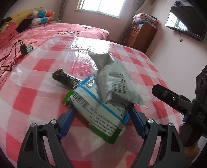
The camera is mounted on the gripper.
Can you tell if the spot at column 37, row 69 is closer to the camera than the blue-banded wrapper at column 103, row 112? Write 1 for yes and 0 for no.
0

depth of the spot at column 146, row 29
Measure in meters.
roughly 0.991 m

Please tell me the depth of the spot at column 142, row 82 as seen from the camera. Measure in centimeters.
roughly 23.1 cm

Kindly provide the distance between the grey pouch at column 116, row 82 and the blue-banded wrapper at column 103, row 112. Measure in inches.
roughly 1.7 in

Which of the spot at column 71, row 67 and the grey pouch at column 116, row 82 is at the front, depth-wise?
the grey pouch at column 116, row 82

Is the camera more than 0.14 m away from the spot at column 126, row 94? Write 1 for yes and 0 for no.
0

